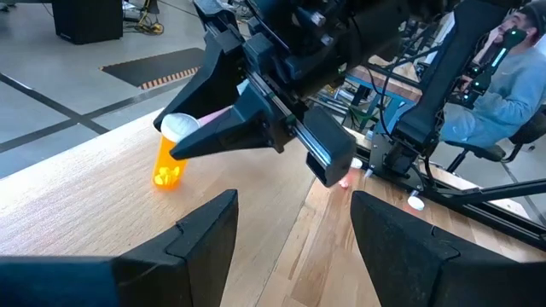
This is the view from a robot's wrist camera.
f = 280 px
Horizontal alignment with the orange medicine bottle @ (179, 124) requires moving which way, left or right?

left

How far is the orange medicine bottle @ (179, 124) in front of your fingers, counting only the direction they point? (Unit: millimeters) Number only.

97

